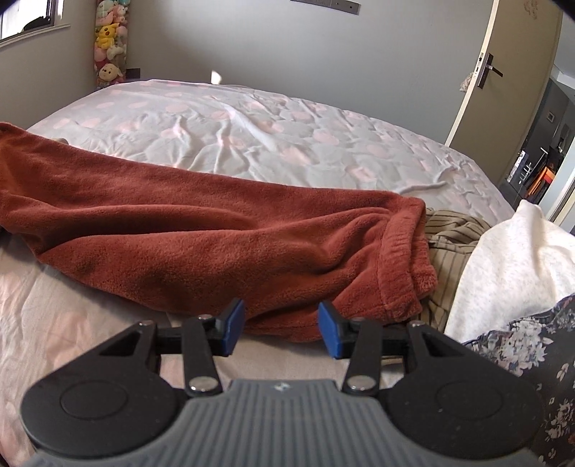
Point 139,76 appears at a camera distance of 62.9 inches.
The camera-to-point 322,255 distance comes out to 11.3 inches.
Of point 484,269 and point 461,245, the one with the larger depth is point 461,245.
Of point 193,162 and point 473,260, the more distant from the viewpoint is point 193,162.
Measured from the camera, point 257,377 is 9.5 inches away.
